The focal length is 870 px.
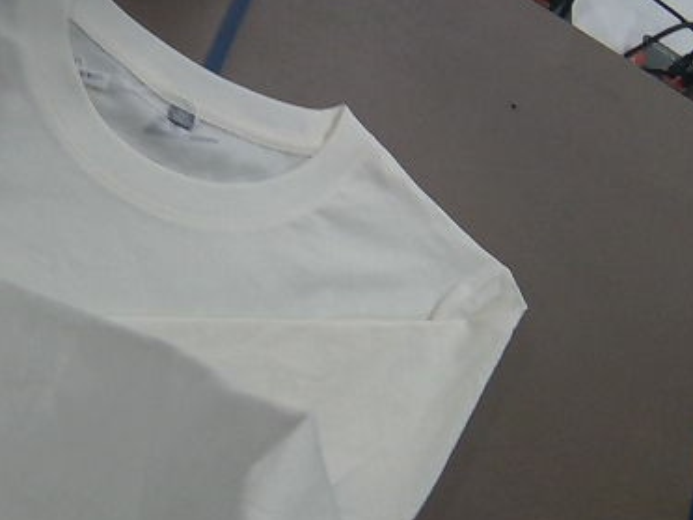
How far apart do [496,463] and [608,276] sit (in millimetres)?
148

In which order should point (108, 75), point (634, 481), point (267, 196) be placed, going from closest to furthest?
point (108, 75) → point (267, 196) → point (634, 481)

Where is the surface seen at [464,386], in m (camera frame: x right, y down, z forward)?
(0.068, 0.073, 0.508)

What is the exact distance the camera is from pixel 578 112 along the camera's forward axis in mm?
587

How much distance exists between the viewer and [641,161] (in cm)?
60.5

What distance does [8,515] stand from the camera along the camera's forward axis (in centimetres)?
27.1

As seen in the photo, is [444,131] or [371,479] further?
[444,131]

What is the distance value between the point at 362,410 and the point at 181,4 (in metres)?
0.241

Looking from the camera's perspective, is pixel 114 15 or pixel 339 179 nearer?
pixel 114 15

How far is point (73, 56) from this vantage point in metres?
0.430

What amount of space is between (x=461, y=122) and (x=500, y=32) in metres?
0.072

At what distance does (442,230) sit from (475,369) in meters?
0.084

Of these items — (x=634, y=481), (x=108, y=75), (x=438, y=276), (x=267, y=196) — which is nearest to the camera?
(x=108, y=75)

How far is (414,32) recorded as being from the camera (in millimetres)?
536

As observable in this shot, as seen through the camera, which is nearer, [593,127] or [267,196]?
[267,196]

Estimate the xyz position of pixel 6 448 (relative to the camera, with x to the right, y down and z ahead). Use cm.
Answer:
(-11.6, 6.4, 28.6)

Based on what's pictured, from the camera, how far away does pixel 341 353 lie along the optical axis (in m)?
0.474

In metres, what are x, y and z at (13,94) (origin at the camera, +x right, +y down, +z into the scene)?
(-0.162, -0.081, 0.412)

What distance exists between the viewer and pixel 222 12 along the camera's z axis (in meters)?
0.476

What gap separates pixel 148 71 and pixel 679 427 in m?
0.401

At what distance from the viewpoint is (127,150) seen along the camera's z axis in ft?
1.429

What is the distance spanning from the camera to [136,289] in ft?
1.396

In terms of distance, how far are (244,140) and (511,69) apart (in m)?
0.196
